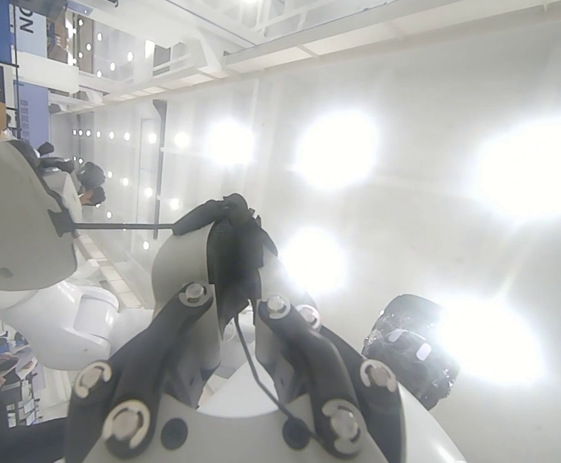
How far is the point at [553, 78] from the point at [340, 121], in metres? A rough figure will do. 2.19
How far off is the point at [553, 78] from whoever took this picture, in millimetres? 3188
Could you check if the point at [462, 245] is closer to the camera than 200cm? no
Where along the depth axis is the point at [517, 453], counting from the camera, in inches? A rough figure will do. 134
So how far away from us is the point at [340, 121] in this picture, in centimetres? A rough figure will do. 446
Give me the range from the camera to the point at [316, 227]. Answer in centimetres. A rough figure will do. 484
